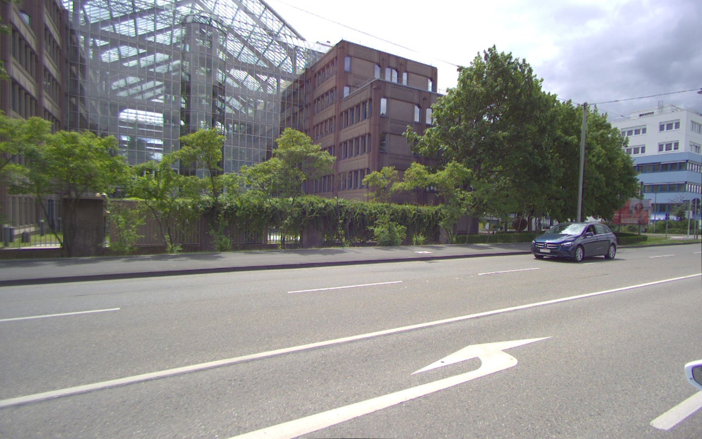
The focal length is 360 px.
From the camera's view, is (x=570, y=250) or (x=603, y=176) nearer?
(x=570, y=250)

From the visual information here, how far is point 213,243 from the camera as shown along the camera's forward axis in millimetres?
13693

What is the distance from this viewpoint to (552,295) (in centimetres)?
728

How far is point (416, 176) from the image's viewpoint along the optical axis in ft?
61.7

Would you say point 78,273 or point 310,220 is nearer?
point 78,273

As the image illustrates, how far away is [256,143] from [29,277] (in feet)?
123

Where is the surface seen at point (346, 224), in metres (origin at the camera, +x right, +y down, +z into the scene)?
(-0.36, 0.08, 16.66)

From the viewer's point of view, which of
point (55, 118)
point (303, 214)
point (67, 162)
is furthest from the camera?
point (55, 118)

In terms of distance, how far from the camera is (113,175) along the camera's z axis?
467 inches

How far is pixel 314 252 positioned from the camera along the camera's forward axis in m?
13.4

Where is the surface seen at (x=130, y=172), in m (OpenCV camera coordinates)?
(-7.38, -1.59, 11.89)

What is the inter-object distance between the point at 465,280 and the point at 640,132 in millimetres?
83008

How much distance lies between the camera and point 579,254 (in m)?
14.6

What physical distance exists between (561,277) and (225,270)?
8993 mm

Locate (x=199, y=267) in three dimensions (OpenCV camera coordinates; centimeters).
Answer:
(-416, 118, 969)

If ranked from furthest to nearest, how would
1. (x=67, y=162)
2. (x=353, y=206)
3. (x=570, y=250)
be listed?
(x=353, y=206)
(x=570, y=250)
(x=67, y=162)

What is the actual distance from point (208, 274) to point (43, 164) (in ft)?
21.8

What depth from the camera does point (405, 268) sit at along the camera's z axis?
1101cm

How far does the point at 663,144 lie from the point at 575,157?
205ft

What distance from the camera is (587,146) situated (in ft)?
91.0

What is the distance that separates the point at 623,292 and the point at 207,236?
1453 cm

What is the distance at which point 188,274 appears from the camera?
9.32 metres

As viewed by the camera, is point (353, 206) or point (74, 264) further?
point (353, 206)
